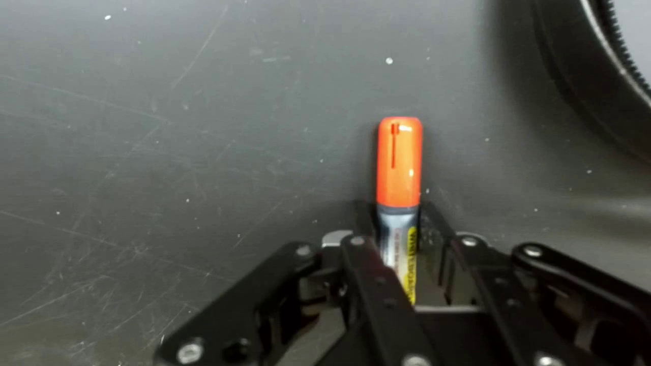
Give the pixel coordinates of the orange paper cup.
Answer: I don't see an orange paper cup.
